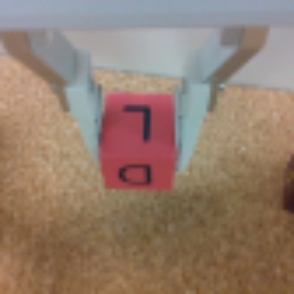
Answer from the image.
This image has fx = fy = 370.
From the image, the width of the pink block near 138,152 is estimated at 3 cm.
From one end to the other, the pink block near 138,152 is roughly 5 cm.
The scene depth at the pink block near 138,152 is 17 cm.
